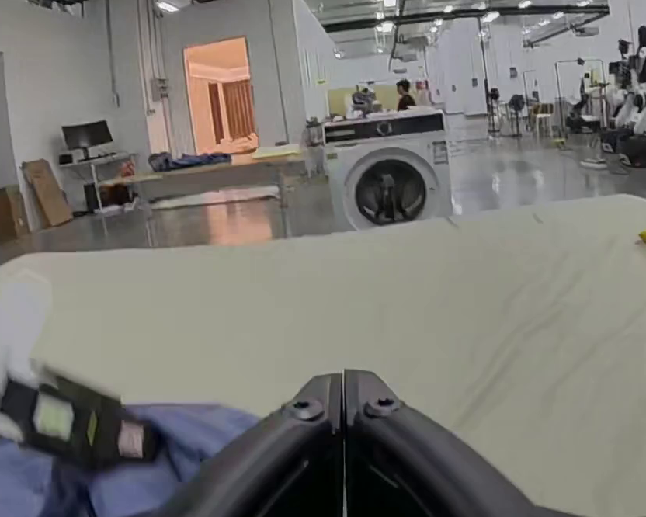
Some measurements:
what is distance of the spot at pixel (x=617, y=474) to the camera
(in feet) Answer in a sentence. The distance between the lens and the spot at pixel (x=617, y=474) is 1.0 ft.
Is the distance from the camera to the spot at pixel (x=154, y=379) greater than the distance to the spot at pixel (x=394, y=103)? no
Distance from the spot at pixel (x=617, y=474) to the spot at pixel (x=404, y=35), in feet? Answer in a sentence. Between the spot at pixel (x=404, y=35) and the spot at pixel (x=617, y=474), the distance is 27.7 ft.
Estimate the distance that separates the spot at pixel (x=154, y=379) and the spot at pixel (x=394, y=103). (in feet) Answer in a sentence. The direct distance between the spot at pixel (x=154, y=379) and the spot at pixel (x=394, y=103) works out to 22.6 ft.
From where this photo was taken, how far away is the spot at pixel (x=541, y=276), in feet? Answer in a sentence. From where the picture was taken, the spot at pixel (x=541, y=276) is about 2.4 ft away.
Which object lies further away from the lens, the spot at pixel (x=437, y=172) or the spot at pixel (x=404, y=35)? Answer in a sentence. Seen from the camera, of the spot at pixel (x=437, y=172) and the spot at pixel (x=404, y=35) the further one is the spot at pixel (x=404, y=35).
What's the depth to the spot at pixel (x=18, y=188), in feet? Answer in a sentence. Looking through the camera, the spot at pixel (x=18, y=188) is about 15.6 ft away.
